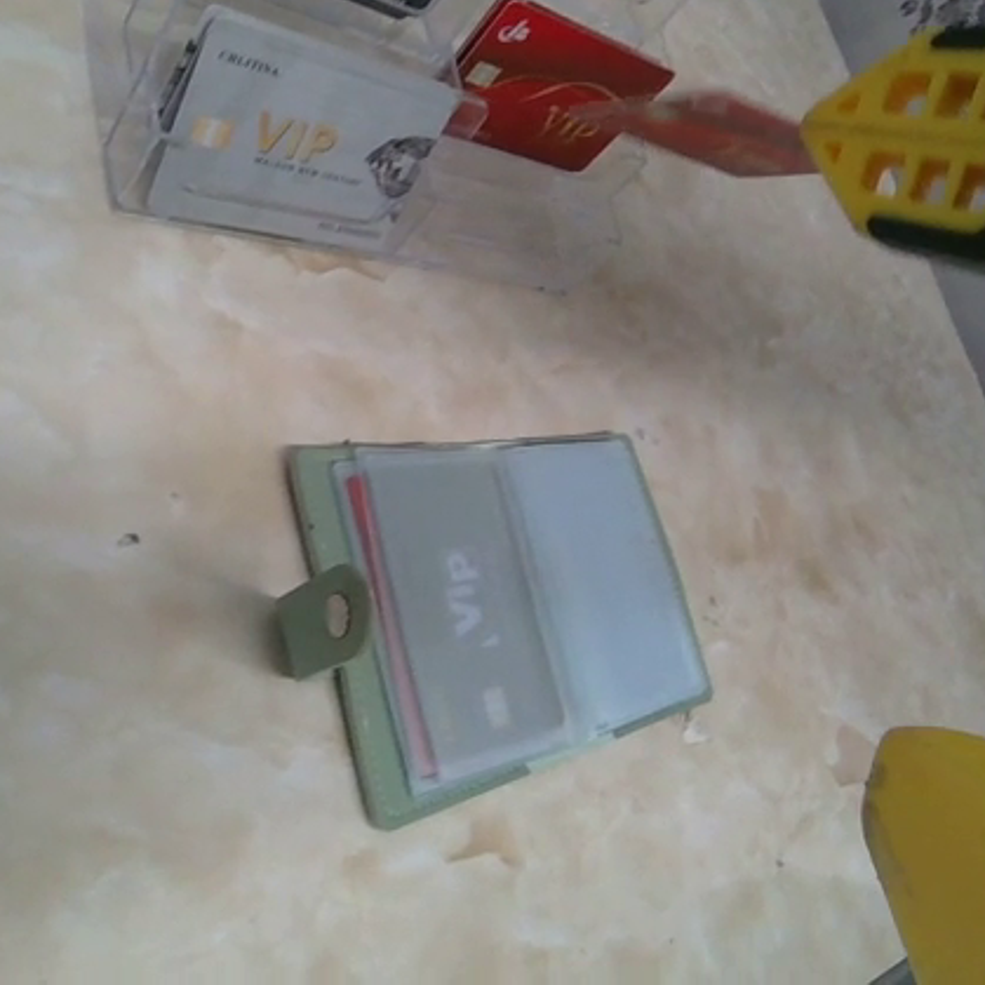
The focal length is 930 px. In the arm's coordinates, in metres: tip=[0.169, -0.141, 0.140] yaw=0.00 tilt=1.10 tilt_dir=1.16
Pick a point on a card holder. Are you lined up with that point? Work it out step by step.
Card holder: pixel (605, 574)
Going straight down, the gripper lands at: (3, 843)
Offset right in the picture ≈ 0.180 m
Offset up in the picture ≈ 0.096 m
Picture right, in the arm's axes = (cos(yaw), sin(yaw)) = (cos(0.00), sin(0.00)) = (1.000, 0.000)
Picture up, in the arm's axes = (-sin(yaw), cos(yaw)) = (0.000, 1.000)
Move = offset right * picture right + offset up * picture up = 0.180 * (1.000, 0.000) + 0.096 * (0.000, 1.000) = (0.180, 0.096) m
Goal = tip + move = (0.169, -0.141) + (0.180, 0.096) = (0.349, -0.045) m
Length of the move = sqrt(0.180^2 + 0.096^2) = 0.204 m
Lined up (within 0.02 m)? 0.204 >= 0.02, so no
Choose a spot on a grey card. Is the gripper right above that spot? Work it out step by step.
Grey card: pixel (466, 610)
Going straight down, the gripper lands at: (3, 843)
Offset right in the picture ≈ 0.118 m
Offset up in the picture ≈ 0.071 m
Picture right, in the arm's axes = (cos(yaw), sin(yaw)) = (cos(0.00), sin(0.00)) = (1.000, 0.000)
Picture up, in the arm's axes = (-sin(yaw), cos(yaw)) = (0.000, 1.000)
Move = offset right * picture right + offset up * picture up = 0.118 * (1.000, 0.000) + 0.071 * (0.000, 1.000) = (0.118, 0.071) m
Goal = tip + move = (0.169, -0.141) + (0.118, 0.071) = (0.287, -0.070) m
Length of the move = sqrt(0.118^2 + 0.071^2) = 0.138 m
Lined up (within 0.02 m)? 0.138 >= 0.02, so no
